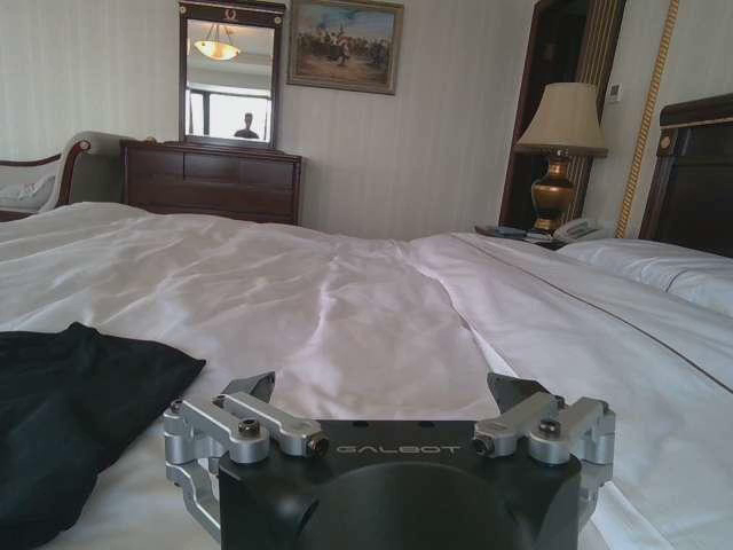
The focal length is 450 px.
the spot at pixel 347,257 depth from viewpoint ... 120.6 cm
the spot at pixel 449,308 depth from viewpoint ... 75.4 cm
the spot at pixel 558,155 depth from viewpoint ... 222.4 cm
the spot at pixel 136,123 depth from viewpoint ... 324.2 cm
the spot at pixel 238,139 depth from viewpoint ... 328.4 cm
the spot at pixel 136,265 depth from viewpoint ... 84.0 cm
